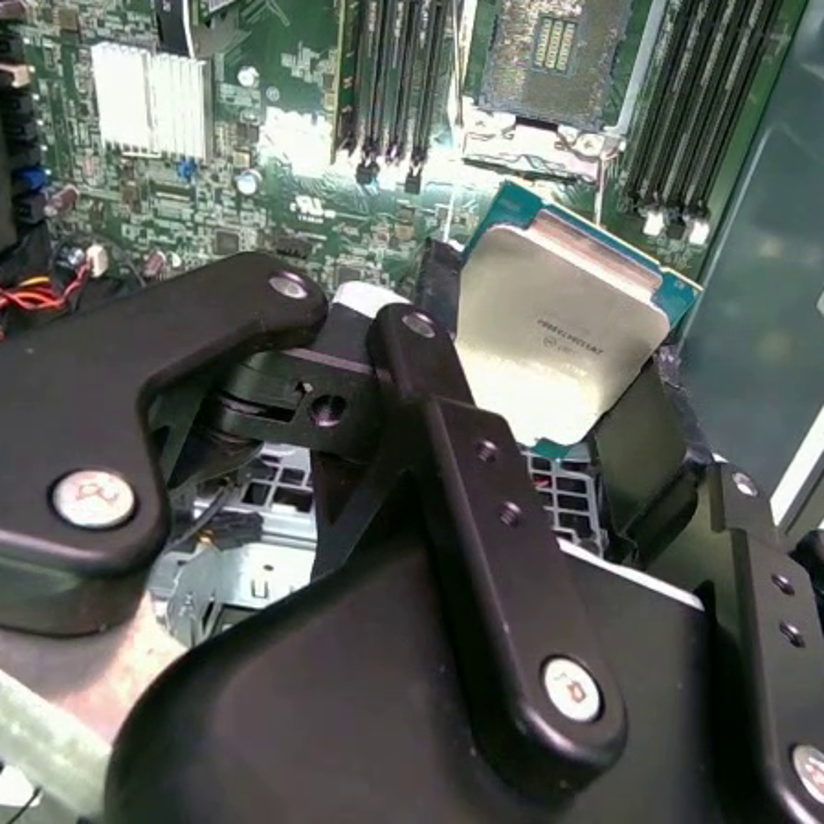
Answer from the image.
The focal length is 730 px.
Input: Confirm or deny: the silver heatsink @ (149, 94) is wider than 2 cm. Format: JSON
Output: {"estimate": true}
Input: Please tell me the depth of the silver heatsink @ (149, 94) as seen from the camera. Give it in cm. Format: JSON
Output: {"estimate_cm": 29.6}
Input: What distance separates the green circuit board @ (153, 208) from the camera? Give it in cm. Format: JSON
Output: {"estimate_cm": 33.3}
